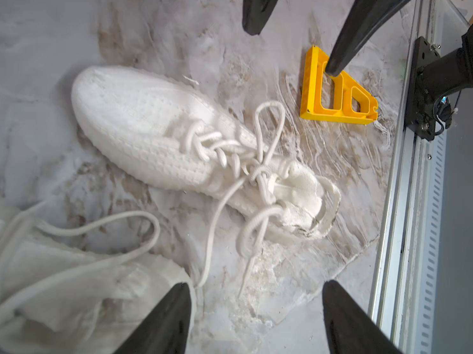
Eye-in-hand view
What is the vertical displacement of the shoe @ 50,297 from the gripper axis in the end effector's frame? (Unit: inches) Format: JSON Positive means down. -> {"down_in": 0.8}
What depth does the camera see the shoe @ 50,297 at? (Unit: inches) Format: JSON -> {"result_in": 4.5}
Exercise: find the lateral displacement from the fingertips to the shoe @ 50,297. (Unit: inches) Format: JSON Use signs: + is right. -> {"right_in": -4.3}
